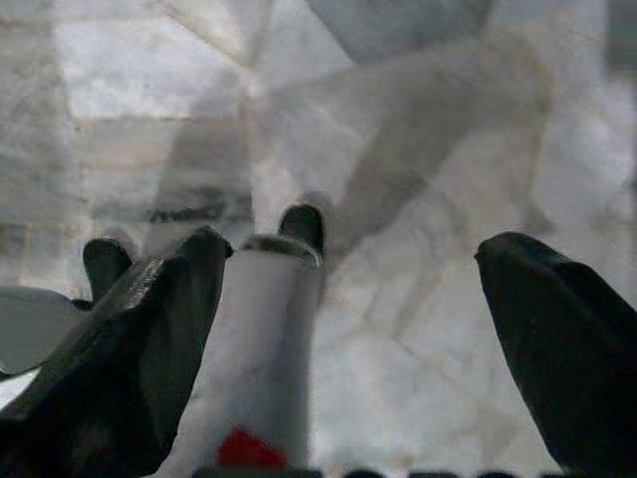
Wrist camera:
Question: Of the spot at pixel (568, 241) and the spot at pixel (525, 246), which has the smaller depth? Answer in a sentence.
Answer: The spot at pixel (568, 241) and the spot at pixel (525, 246) differ in depth, and the closer of them is the spot at pixel (525, 246).

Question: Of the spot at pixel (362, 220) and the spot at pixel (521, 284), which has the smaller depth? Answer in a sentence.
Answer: The spot at pixel (362, 220) and the spot at pixel (521, 284) differ in depth, and the closer of them is the spot at pixel (521, 284).

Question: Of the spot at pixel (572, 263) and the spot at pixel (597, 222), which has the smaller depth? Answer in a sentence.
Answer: The spot at pixel (572, 263) and the spot at pixel (597, 222) differ in depth, and the closer of them is the spot at pixel (572, 263).

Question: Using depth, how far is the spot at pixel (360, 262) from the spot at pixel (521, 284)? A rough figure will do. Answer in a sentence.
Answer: The 3D distance between the spot at pixel (360, 262) and the spot at pixel (521, 284) comes to 558 mm.

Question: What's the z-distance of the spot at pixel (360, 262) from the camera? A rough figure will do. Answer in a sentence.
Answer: The distance from the camera to the spot at pixel (360, 262) is 638 mm.

